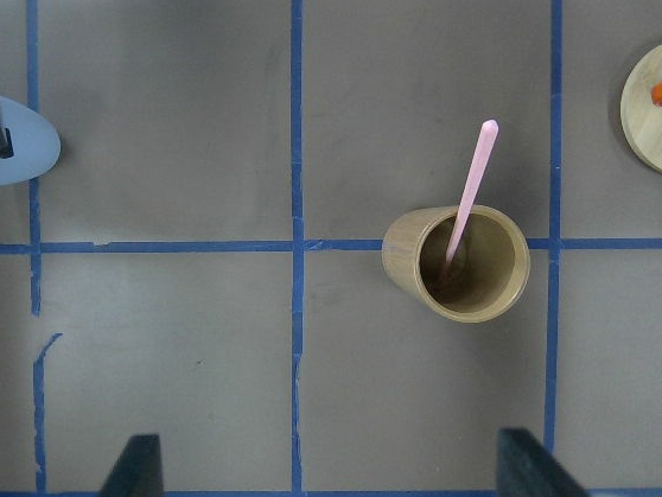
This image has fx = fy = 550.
* **the cup at <487, 280> from gripper fingertips (cm):** 31.6
